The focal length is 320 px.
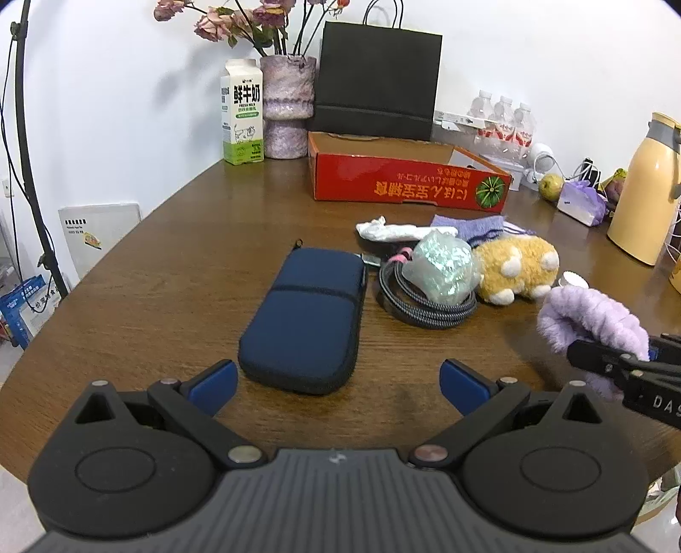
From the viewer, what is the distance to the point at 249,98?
1.809 feet

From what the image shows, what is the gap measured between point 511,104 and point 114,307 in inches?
35.55

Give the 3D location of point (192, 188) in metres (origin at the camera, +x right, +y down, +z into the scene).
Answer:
(-0.254, -0.165, 0.491)

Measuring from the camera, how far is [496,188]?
18.29 inches

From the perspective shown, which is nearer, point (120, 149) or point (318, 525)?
point (318, 525)

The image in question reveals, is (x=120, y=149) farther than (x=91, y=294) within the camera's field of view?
Yes

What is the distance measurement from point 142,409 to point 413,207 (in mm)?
445

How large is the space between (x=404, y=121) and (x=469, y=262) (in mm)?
503

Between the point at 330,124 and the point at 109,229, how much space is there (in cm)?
82.2

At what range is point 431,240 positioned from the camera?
241mm

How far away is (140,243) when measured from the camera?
0.324 m

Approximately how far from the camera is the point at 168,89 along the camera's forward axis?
647 millimetres

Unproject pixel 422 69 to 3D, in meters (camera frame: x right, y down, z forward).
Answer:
(0.175, -0.449, 0.539)

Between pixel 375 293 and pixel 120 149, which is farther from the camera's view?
pixel 120 149

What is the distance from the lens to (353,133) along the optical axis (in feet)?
2.064

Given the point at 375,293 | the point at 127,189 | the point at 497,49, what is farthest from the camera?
the point at 127,189

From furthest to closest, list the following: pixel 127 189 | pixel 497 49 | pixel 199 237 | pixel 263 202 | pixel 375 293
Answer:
pixel 127 189 > pixel 497 49 > pixel 263 202 > pixel 199 237 > pixel 375 293

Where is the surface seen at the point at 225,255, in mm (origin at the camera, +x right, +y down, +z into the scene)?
(-117, -30, 313)

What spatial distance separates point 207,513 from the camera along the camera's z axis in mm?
40

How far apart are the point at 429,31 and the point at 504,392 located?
0.826 meters

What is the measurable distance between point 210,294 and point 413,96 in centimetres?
58.2

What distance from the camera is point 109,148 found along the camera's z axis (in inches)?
28.57

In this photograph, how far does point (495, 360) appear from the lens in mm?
215
